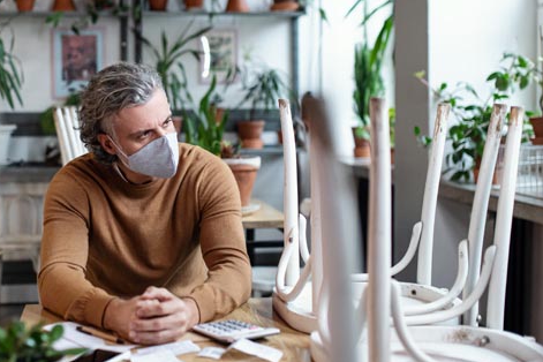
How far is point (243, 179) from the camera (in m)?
3.30
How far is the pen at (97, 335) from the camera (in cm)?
152.7
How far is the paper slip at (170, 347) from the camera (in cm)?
140.2
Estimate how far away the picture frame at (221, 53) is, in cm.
521.1
